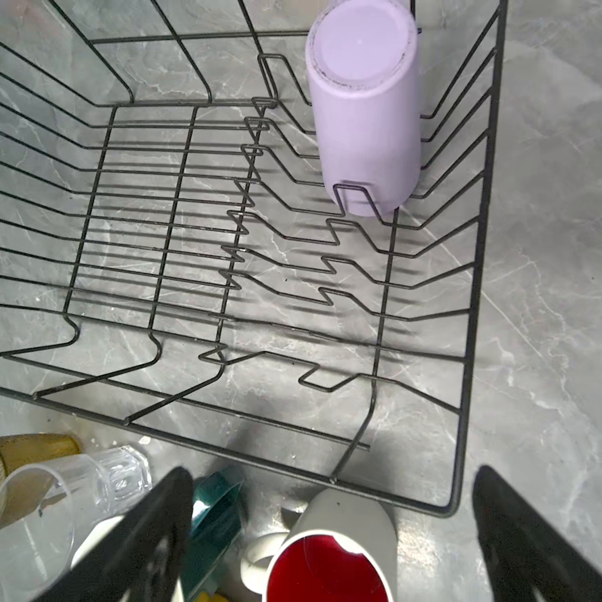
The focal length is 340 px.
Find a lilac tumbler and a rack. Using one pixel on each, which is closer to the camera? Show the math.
Lilac tumbler: at (361, 42), depth ~ 17.7 cm
Rack: at (143, 281), depth ~ 36.9 cm
Compare the depths: 17.7 < 36.9
Closer to the camera: lilac tumbler
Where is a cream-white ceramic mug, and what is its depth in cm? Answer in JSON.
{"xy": [334, 557], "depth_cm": 27.1}
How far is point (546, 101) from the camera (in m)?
0.307
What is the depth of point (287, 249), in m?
0.337
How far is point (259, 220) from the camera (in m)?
0.343
